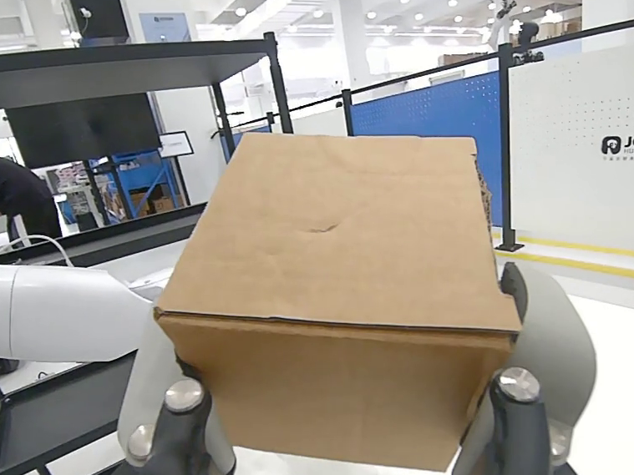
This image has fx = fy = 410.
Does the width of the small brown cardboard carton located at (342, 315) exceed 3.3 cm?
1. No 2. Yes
2.

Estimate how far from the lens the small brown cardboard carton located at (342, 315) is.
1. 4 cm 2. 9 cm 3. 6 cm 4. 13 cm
2.

